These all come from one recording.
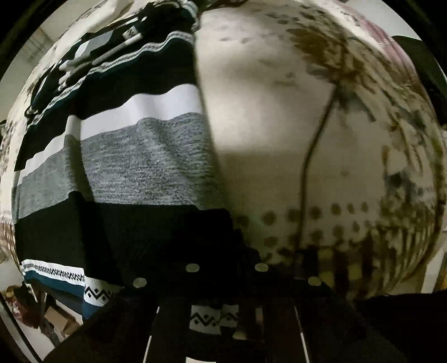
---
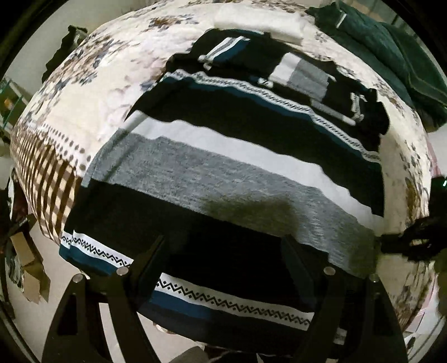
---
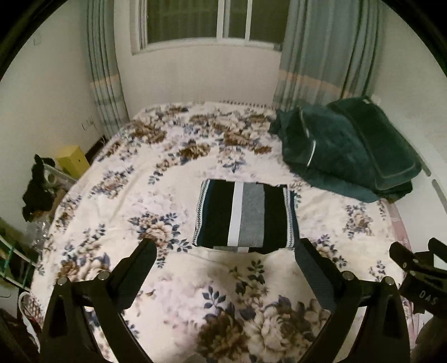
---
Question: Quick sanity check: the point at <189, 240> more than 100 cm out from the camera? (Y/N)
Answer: N

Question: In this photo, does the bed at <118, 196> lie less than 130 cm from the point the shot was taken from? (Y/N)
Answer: Y

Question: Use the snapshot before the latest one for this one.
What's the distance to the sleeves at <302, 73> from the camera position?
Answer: 24.7 cm

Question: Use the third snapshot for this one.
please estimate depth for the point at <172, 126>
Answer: 88.3 cm

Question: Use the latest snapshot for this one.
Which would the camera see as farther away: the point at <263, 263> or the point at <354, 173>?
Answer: the point at <354, 173>

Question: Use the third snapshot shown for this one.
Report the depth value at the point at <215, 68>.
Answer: 112.6 cm

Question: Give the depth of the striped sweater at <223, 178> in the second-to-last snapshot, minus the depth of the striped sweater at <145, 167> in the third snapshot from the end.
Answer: 5.2 cm

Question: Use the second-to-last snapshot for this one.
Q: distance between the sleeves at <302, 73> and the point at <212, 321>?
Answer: 40.0 cm

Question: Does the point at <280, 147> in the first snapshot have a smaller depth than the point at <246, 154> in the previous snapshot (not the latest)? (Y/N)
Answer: Y

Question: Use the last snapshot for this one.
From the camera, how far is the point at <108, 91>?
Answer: 113.3 cm

